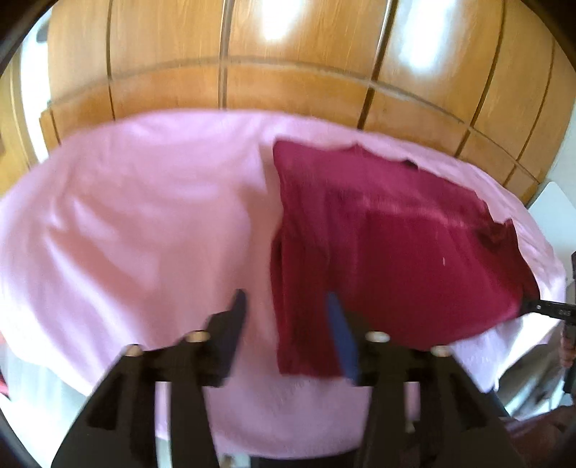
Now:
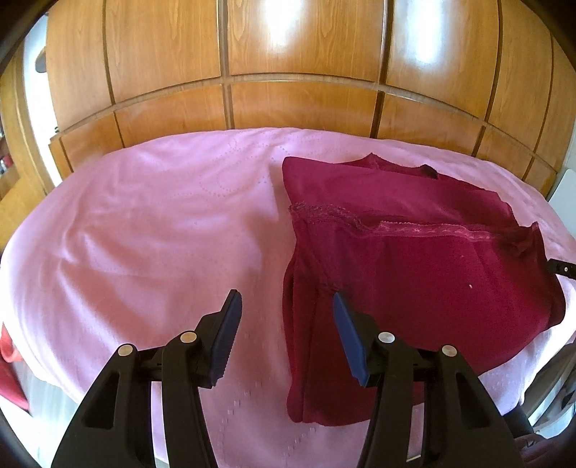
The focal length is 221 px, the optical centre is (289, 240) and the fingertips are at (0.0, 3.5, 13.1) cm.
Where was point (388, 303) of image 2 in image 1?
[370, 269]
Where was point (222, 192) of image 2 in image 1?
[213, 166]
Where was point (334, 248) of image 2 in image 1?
[322, 216]
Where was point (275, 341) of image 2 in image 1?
[262, 299]
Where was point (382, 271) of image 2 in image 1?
[365, 242]
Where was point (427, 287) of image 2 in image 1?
[406, 261]
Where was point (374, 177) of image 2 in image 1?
[358, 163]
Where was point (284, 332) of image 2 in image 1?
[272, 291]
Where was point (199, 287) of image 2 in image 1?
[189, 249]
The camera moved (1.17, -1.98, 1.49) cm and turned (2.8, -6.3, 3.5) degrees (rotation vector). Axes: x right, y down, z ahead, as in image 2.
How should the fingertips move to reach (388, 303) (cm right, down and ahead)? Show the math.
Same point in image 1: (370, 269)
Lens distortion: too large to triangulate
Estimated depth ≈ 13.9 cm
Right of the camera ≈ 6.9 cm
Down from the camera ≈ 4.4 cm
From the fingertips = (right, down, depth) − fingertips = (6.9, 4.4, 13.9) − (0.0, 3.5, 13.1) = (6.9, 0.9, 0.8) cm
Between the fingers? no
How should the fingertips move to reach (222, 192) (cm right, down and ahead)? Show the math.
Same point in image 1: (213, 166)
Lens distortion: too large to triangulate
Estimated depth ≈ 29.0 cm
Right of the camera ≈ -9.2 cm
Down from the camera ≈ -6.6 cm
From the fingertips = (right, down, depth) − fingertips = (-9.2, -6.6, 29.0) − (0.0, 3.5, 13.1) = (-9.2, -10.1, 15.9) cm
Between the fingers? no
